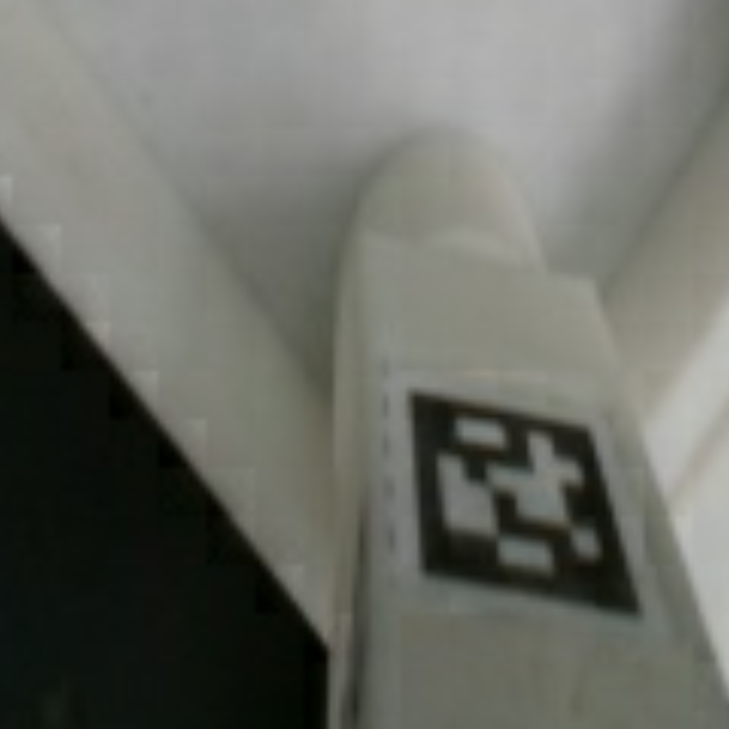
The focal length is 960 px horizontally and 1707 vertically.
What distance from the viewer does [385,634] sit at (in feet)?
0.257

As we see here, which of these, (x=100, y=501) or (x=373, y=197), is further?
(x=100, y=501)

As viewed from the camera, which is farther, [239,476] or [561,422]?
[239,476]

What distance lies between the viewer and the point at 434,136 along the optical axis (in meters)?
0.141

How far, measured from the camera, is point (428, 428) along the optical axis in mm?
97

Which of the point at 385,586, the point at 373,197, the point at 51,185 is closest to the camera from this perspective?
the point at 385,586

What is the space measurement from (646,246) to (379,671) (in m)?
0.082

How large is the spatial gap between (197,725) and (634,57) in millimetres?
98

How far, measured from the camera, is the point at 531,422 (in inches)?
3.91

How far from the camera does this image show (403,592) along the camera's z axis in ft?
0.268

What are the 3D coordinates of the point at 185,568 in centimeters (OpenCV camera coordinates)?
(-3.0, 1.9, 16.4)

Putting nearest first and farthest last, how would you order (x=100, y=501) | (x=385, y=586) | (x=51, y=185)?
1. (x=385, y=586)
2. (x=51, y=185)
3. (x=100, y=501)

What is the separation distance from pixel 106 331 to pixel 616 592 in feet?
0.221

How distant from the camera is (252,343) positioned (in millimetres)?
142

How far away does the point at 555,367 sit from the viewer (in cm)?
10.6

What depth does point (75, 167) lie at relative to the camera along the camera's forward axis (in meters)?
0.124

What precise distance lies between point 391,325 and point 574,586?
3.3cm

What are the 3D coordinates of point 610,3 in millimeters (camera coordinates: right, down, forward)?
(36, -30, 137)

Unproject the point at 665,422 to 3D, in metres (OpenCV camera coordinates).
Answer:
(0.040, 0.004, 0.128)

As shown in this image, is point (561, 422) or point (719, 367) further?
point (719, 367)

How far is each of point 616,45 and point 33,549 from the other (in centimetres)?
10.4

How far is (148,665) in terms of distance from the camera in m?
0.169

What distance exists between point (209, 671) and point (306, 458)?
0.138ft
